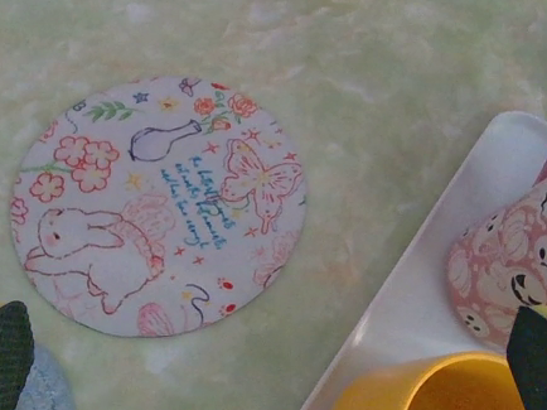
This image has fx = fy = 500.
In pixel coordinates with the origin at the top-left and y increasing downward, which has the smaller y value: the yellow cup seen at [426, 409] or the pink cup seen at [527, 264]? -> the pink cup
If the robot grabbed the yellow cup seen at [426, 409] when it meant to grab the pink cup seen at [527, 264], did it err to the right or left? -> left
Could the gripper sweep through the whole left half of the photo and hit the part of the white tray seen at [414, 283]? -> no
For an observer opposite the camera and looking at it, does the pink cup seen at [527, 264] appear to the left of the yellow cup seen at [426, 409]? -> yes
